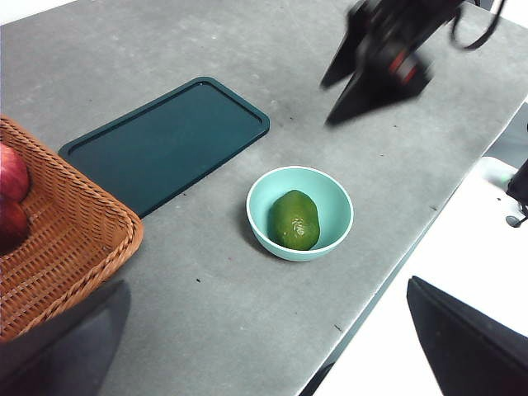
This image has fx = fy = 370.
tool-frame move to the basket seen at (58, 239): 23.8 cm left / 12.0 cm down / 27.3 cm forward.
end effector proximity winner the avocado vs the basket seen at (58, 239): The avocado.
